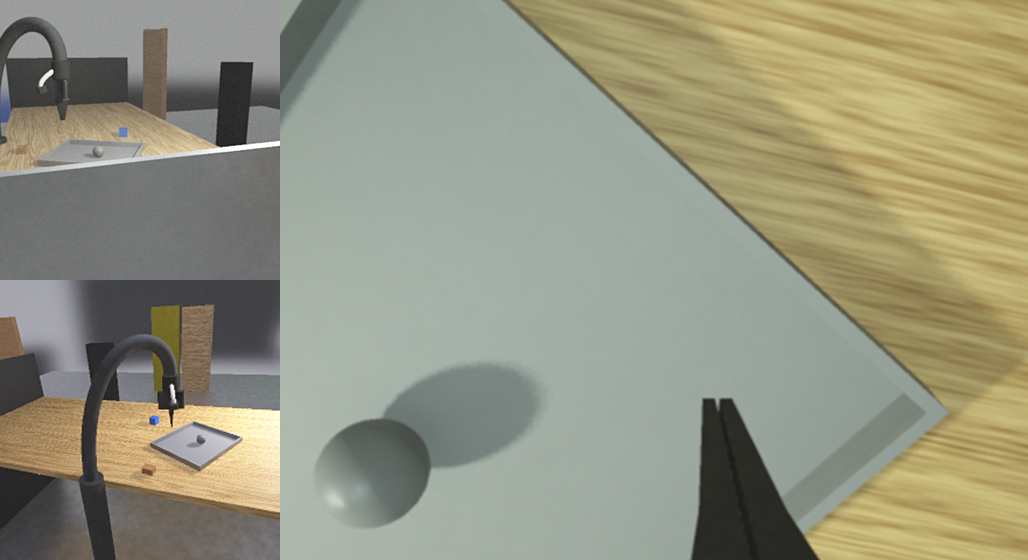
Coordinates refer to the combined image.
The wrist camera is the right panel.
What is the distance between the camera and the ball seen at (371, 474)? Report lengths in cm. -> 22.4cm.
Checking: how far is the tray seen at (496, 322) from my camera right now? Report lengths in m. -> 0.244m.
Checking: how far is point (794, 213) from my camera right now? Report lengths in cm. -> 23.0cm.
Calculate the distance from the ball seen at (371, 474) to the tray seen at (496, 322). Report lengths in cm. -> 7.2cm.
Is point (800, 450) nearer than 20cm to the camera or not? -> No.
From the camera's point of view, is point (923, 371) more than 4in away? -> Yes.
